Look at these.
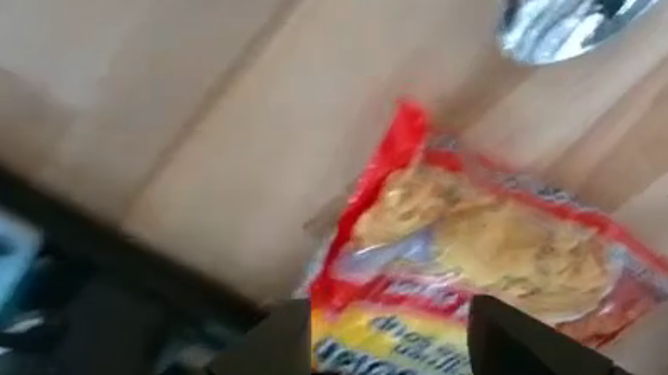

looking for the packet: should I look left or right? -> right
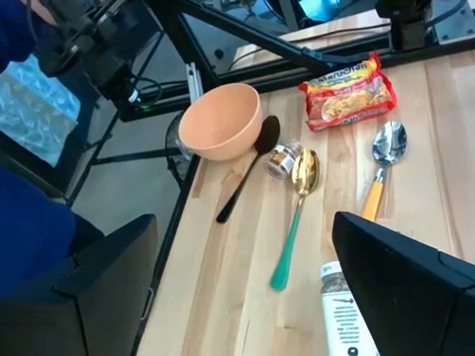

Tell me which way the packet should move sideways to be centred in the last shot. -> left
